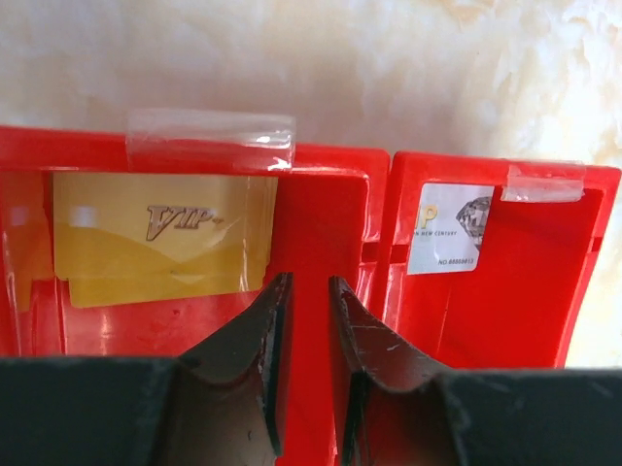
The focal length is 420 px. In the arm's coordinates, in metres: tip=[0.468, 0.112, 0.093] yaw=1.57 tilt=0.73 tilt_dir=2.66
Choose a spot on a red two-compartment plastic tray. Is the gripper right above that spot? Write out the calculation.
Red two-compartment plastic tray: pixel (485, 317)
Spot straight below the gripper: (261, 247)
Gap right in the picture: about 0.128 m
Gap up in the picture: about -0.052 m
Picture right, in the arm's axes = (cos(yaw), sin(yaw)) = (cos(1.57), sin(1.57)) = (0.001, 1.000)
Picture up, in the arm's axes = (-sin(yaw), cos(yaw)) = (-1.000, 0.001)
Move = gap right * picture right + gap up * picture up = 0.128 * (0.001, 1.000) + (-0.052) * (-1.000, 0.001) = (0.052, 0.128) m
New position = tip + move = (0.468, 0.112) + (0.052, 0.128) = (0.520, 0.240) m
Distance to move = sqrt(0.052^2 + 0.128^2) = 0.138 m
Lined up (within 0.02 m)? 0.138 >= 0.02, so no
